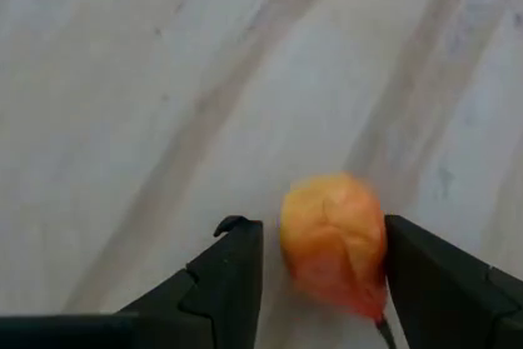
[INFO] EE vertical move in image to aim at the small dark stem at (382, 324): Down
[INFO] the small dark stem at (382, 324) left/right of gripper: Right
